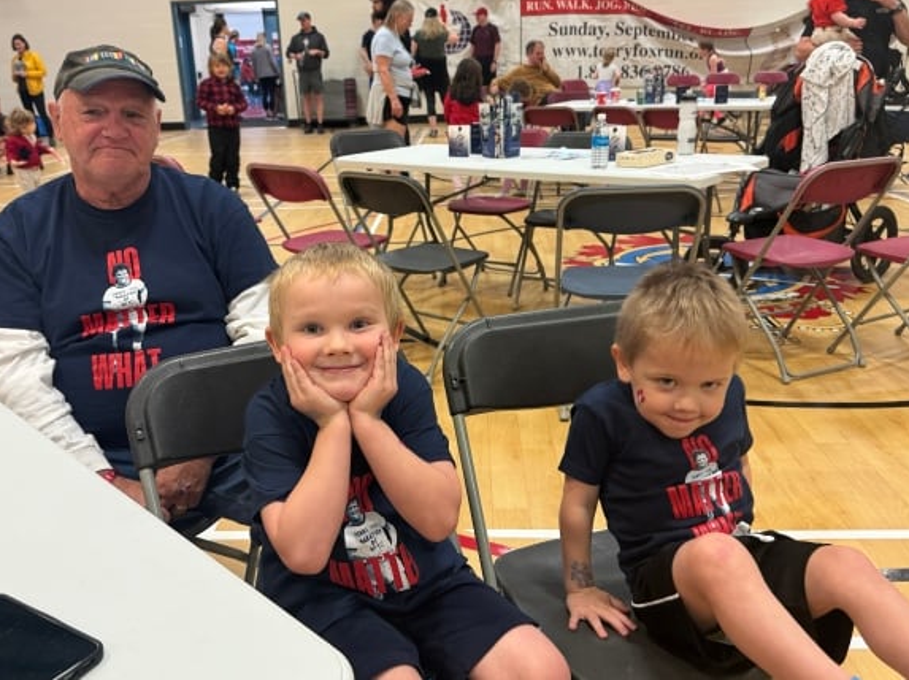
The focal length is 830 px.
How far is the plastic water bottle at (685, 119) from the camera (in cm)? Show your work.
Endpoints: (689, 90), (686, 156)
Real size ≈ 38.1 cm
Size in pixels = √((689 − 686)² + (156 − 90)²) = 66 px
Distance from the camera = focal length × real size / size in pixels = 830 × 38.1 / 66 = 479.1 cm
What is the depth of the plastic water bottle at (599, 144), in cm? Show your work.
Endpoints: (601, 113), (599, 168)
Real size ≈ 27.8 cm
Size in pixels = √((601 − 599)² + (168 − 113)²) = 55 px
Distance from the camera = focal length × real size / size in pixels = 830 × 27.8 / 55 = 419.5 cm
